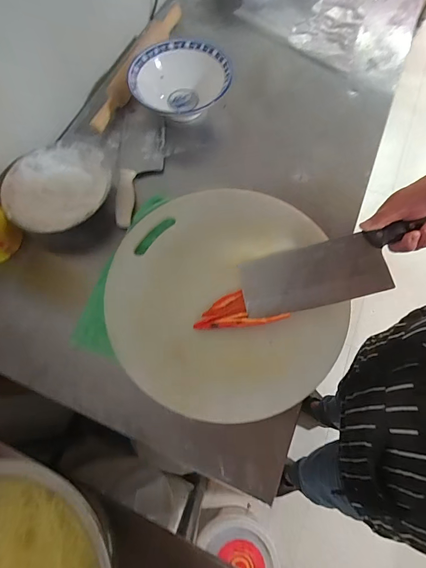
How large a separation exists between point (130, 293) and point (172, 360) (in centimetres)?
12.9

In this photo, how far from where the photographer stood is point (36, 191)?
555mm

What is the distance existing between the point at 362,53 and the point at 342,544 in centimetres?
139.4

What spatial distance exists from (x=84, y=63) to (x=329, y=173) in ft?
2.514

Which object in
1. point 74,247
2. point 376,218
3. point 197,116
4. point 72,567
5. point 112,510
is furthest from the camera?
point 197,116

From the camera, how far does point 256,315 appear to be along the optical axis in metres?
0.481

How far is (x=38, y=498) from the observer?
398 mm

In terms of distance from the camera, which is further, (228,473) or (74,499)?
(228,473)

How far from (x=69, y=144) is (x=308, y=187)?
0.441 meters

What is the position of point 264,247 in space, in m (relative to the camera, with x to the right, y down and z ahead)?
(0.087, -0.062, 0.543)

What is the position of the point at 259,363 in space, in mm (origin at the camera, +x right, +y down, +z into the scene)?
(65, 111, 455)

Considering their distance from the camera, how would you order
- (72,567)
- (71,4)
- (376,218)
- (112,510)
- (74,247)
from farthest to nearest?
(71,4) → (74,247) → (112,510) → (376,218) → (72,567)

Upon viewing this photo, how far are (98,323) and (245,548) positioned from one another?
0.851 m

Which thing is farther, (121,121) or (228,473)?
(121,121)

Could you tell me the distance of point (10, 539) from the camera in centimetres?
38.1

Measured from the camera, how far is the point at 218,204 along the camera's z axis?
0.567m

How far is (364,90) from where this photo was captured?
67.9cm

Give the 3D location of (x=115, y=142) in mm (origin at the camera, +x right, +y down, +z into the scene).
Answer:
(-193, -282, 637)

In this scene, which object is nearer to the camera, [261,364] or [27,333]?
[261,364]

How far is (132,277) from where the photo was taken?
20.55 inches

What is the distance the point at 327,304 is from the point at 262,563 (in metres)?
0.870

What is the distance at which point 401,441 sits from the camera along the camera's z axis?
367mm

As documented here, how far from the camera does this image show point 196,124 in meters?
0.660
